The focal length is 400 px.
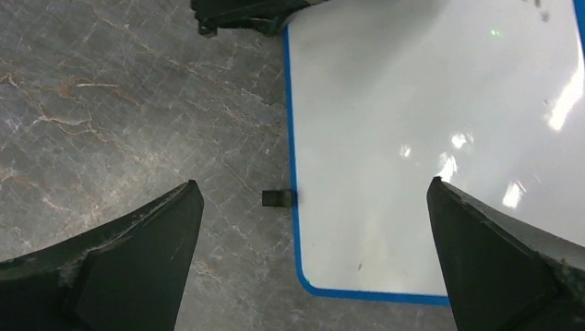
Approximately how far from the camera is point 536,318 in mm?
75

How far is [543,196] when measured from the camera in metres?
0.20

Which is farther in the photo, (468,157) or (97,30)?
(97,30)

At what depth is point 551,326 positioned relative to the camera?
0.07 meters

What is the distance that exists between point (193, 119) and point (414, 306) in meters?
0.25

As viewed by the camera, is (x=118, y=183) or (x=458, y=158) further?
(x=118, y=183)

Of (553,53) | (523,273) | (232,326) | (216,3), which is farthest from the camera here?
(232,326)

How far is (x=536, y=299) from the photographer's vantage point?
7.4 centimetres

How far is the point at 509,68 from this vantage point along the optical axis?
21.8 cm

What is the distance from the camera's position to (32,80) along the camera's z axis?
34.7cm

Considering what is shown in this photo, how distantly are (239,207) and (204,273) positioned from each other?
58 mm

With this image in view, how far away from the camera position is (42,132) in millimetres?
342

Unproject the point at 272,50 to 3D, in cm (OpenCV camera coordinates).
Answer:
(-1.8, -10.5, 35.9)

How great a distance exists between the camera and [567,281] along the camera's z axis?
0.07 metres

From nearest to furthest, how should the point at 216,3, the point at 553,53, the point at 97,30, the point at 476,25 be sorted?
the point at 553,53 → the point at 476,25 → the point at 216,3 → the point at 97,30

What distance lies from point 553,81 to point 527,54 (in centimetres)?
2.1

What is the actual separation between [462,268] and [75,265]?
97 millimetres

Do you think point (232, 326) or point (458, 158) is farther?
point (232, 326)

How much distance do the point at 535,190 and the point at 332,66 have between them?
6.51 inches

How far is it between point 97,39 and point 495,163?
33.5 centimetres

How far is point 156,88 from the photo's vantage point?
0.35 m

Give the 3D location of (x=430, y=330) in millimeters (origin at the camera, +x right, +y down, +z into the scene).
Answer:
(115, 137, 330)

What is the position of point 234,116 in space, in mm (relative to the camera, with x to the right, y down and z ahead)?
(-50, -43, 349)
